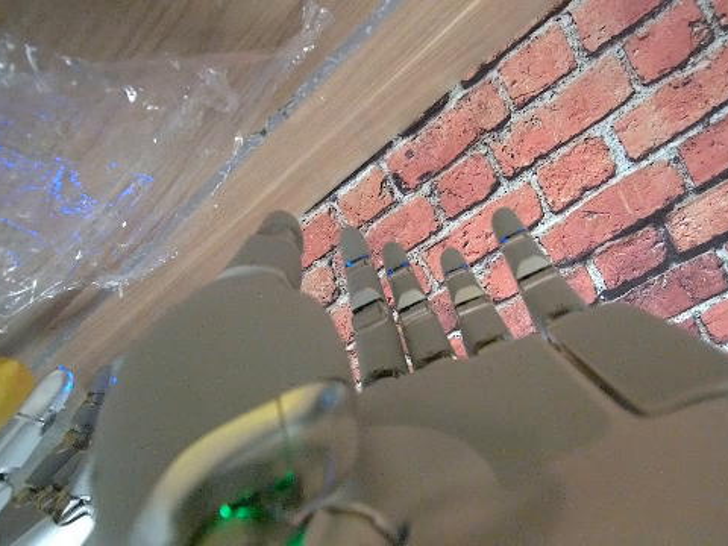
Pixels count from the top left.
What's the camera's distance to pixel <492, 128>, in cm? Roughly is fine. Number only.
46
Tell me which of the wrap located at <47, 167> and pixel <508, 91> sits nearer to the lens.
wrap located at <47, 167>
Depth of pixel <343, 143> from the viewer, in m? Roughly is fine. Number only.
0.40
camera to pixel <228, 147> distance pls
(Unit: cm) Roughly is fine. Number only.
26
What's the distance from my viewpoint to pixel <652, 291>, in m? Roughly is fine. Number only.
0.45
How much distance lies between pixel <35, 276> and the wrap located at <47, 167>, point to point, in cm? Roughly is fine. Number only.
11
